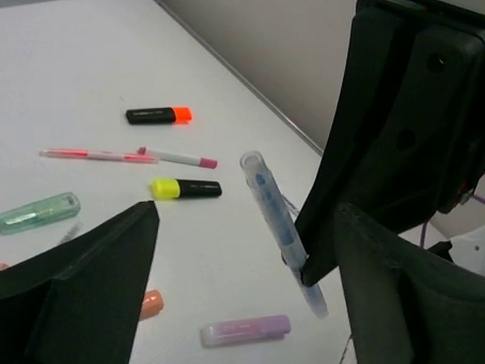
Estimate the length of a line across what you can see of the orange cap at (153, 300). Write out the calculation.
Physical size ≈ 2.7 cm
Edge pixels: (150, 316), (156, 291)
Size in pixels = √((156 - 150)² + (316 - 291)²) = 26 px
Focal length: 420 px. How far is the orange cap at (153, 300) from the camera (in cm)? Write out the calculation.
Depth = focal length × physical size / size in pixels = 420 × 2.7 / 26 = 43.6 cm
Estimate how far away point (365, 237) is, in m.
0.10
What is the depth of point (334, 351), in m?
0.56
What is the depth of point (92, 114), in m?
0.58
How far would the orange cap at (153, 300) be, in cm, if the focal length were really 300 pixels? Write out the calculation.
Depth = focal length × physical size / size in pixels = 300 × 2.7 / 26 = 31.2 cm
